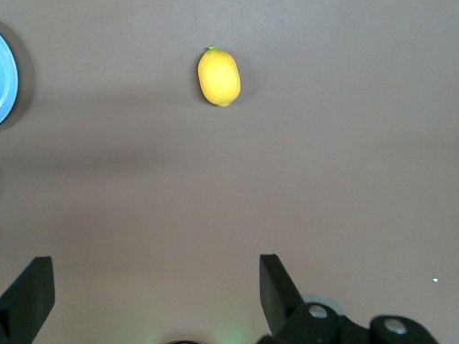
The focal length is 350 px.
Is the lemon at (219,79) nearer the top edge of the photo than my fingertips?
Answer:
yes
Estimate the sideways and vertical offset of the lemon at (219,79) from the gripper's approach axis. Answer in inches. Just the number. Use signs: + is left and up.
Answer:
-2.8, 3.8
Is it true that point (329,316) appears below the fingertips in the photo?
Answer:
yes
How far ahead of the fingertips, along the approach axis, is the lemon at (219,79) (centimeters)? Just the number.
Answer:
36.2
